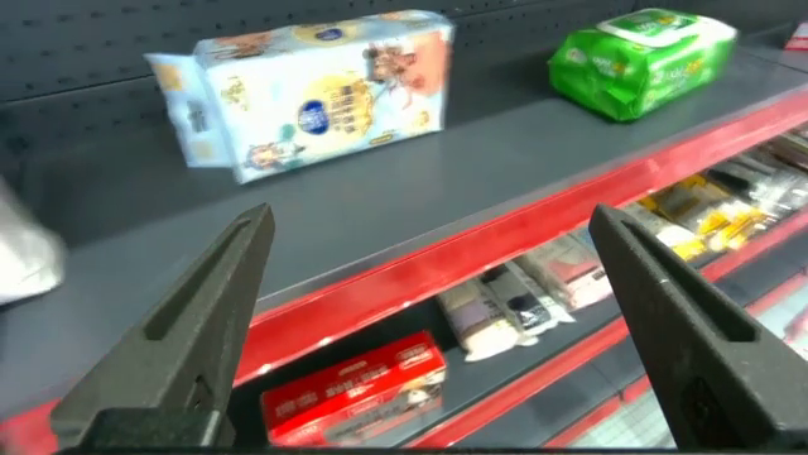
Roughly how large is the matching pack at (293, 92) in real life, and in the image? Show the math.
Real size ≈ 26.4 cm
Opposite edges: (173, 124), (448, 53)
Apparent size = √((448 − 173)² + (124 − 53)²) = 284 px
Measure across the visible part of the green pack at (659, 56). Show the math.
Real size ≈ 22.1 cm
Opposite edges: (558, 92), (736, 29)
Apparent size = √((736 − 558)² + (92 − 29)²) = 189 px
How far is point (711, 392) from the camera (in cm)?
7.7
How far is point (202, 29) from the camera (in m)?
0.440
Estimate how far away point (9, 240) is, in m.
0.259
